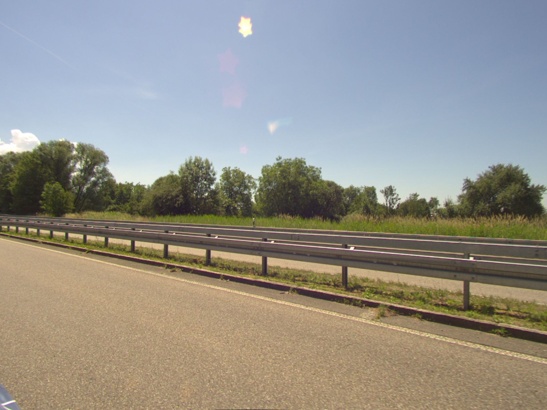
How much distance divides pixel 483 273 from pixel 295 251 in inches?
124

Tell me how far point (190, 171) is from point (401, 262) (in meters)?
37.5

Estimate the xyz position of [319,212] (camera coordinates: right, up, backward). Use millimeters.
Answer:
(7366, -1141, -55773)

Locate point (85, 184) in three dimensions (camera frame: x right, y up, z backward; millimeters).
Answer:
(-41995, 4533, -73617)

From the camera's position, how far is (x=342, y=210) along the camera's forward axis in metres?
57.7

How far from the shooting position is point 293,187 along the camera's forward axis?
55.8 metres

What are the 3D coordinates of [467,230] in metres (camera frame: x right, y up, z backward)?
(10.50, -1.33, -19.30)

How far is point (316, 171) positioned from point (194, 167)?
2668cm

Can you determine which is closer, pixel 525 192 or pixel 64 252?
pixel 64 252

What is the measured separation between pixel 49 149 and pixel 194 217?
170ft

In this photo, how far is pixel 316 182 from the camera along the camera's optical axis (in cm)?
6126

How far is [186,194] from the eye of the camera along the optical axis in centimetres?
4091

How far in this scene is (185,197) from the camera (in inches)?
1654

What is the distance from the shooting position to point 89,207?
77.2m

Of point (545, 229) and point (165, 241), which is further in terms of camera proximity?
point (545, 229)

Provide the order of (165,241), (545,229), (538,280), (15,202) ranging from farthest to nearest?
(15,202)
(545,229)
(165,241)
(538,280)

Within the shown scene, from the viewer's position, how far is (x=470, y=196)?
58538 millimetres

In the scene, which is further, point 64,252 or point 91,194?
point 91,194

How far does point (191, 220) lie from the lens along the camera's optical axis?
116ft

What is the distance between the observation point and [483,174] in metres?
61.7

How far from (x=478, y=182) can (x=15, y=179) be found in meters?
94.1

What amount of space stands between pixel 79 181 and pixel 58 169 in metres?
5.59

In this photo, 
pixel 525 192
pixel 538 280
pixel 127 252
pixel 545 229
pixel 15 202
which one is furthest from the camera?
pixel 15 202
